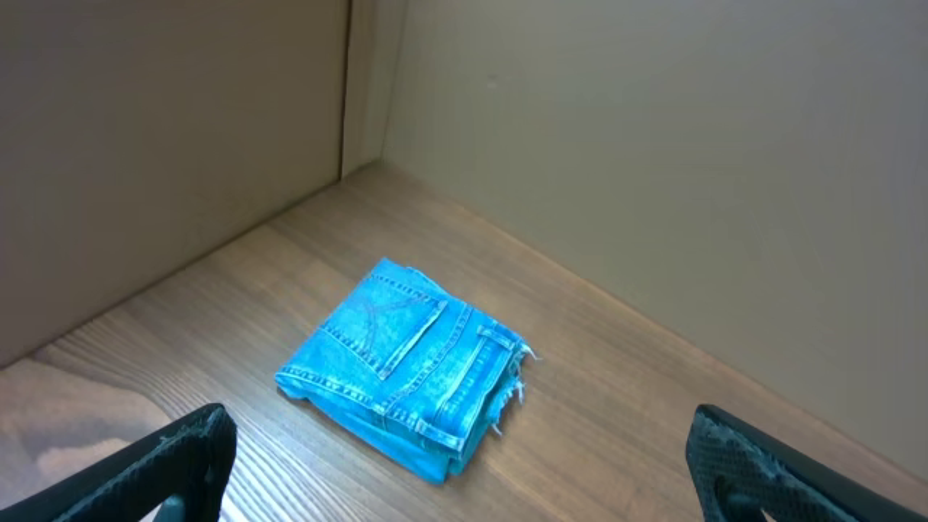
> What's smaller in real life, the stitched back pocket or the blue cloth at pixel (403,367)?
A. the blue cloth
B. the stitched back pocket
B
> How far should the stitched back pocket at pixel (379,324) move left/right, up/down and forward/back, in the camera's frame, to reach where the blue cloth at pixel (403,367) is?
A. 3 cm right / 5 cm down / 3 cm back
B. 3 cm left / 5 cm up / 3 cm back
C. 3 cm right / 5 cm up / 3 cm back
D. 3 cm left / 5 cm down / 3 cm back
A
